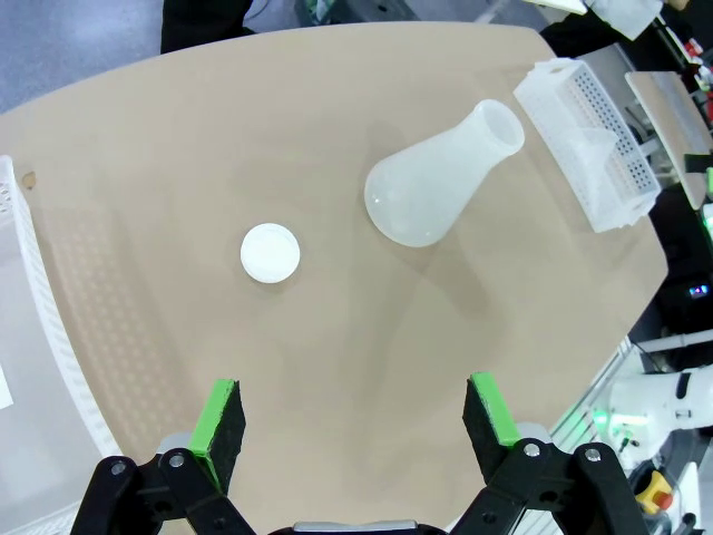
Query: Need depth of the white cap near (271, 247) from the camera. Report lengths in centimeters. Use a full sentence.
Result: As far as I can tell, the white cap near (271, 247) is 35.5 centimeters from the camera.
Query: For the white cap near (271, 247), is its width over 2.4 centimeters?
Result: Yes
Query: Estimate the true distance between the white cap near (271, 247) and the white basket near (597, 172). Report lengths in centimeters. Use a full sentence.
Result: Measured in 3D, the distance from the white cap near (271, 247) to the white basket near (597, 172) is 48.2 centimeters.
